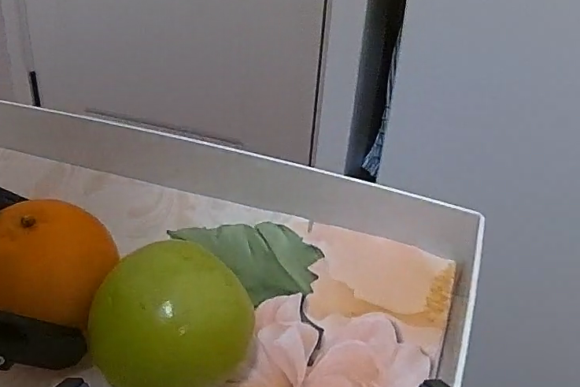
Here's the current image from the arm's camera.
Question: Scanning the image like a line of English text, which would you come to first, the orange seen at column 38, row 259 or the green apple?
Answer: the orange

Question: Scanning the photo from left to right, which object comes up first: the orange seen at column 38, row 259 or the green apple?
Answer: the orange

